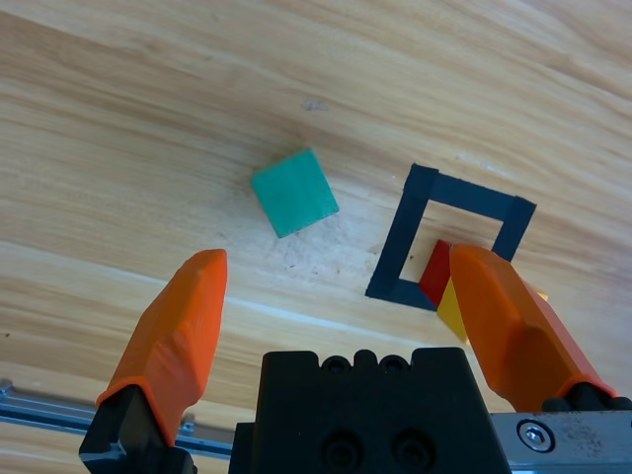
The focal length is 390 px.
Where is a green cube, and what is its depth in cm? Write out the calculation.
Pixel: (292, 190)
Edge pixels: (280, 163), (309, 225)
Apparent span = sqrt((309 - 280)**2 + (225 - 163)**2) = 68 px
True span ~ 4.0 cm
Depth = focal length * true span / apparent span = 390 * 4.0 / 68 = 22.9 cm
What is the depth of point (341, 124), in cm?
25.8
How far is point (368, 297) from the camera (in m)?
0.29
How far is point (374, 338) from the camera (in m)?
0.30
